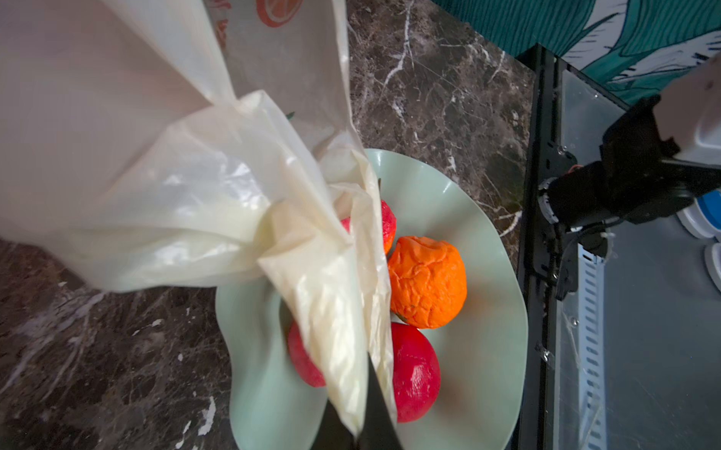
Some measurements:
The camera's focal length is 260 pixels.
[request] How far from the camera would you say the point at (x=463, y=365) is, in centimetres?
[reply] approximately 21.3 cm
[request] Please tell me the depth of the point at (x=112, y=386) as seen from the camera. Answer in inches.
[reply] approximately 6.5 in
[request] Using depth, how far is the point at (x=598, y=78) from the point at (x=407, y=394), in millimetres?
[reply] approximately 635 mm
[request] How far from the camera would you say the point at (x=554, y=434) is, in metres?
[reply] approximately 0.259 m
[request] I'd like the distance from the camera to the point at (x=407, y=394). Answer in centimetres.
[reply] approximately 16.9 cm
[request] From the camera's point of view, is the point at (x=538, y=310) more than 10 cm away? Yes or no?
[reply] yes
